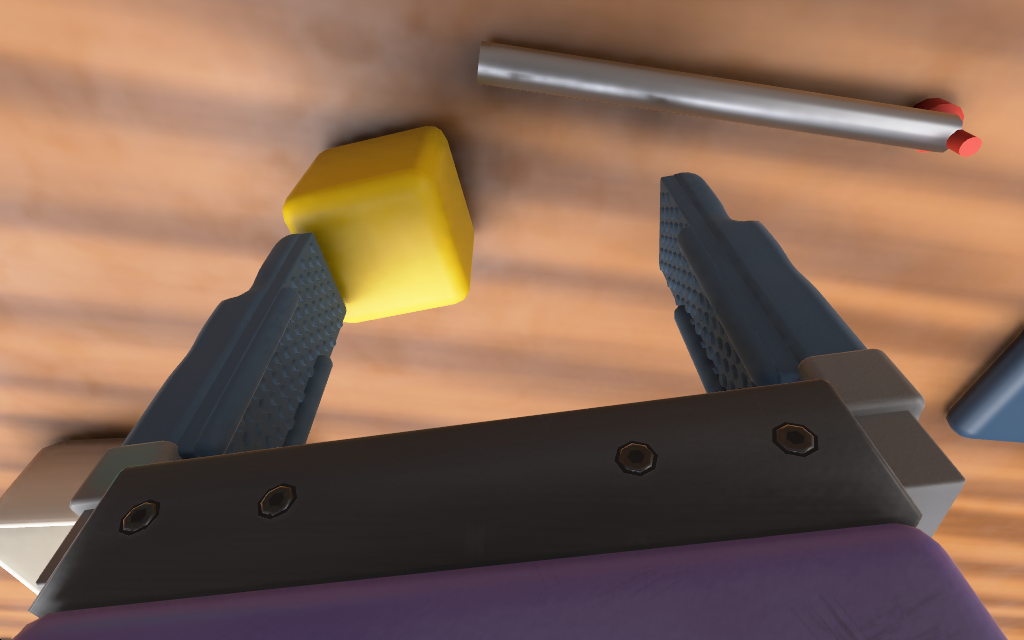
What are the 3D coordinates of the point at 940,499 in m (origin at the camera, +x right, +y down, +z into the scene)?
(0.053, 0.022, 0.065)

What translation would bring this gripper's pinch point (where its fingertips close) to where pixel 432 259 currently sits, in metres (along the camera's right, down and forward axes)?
(-0.018, 0.003, 0.005)

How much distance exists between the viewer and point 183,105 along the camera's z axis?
0.173m

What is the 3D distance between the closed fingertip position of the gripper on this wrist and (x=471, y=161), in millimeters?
49

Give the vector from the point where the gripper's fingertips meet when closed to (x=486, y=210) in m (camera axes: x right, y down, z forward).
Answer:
(-0.004, -0.020, 0.046)

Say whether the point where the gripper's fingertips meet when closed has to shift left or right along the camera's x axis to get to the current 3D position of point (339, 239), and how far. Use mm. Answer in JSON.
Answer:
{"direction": "left", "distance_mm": 43}

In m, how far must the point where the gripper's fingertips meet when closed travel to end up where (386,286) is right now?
0.036

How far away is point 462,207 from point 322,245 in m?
0.049

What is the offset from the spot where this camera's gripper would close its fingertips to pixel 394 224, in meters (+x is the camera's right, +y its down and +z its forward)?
(-0.027, -0.006, -0.002)

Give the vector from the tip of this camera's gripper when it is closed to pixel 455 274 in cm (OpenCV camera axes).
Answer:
(-1.1, 0.7, 1.0)

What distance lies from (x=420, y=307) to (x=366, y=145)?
0.180 ft

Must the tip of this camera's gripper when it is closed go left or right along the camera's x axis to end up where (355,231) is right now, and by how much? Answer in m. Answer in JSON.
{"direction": "left", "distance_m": 0.038}

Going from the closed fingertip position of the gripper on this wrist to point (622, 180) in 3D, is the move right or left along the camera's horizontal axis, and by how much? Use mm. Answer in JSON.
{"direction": "right", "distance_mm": 46}

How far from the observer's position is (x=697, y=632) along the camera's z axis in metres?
0.046

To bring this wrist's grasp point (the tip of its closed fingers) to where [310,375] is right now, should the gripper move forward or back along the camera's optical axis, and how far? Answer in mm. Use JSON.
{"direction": "back", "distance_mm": 20}

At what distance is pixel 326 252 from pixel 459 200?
4.7 cm

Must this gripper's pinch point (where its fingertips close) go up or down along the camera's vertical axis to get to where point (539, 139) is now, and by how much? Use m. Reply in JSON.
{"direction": "up", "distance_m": 0.041}

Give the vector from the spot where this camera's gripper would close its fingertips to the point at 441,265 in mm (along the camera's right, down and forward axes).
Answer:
(-15, 4, 6)

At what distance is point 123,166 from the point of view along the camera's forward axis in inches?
7.29

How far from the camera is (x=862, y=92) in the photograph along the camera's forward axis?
0.571 feet
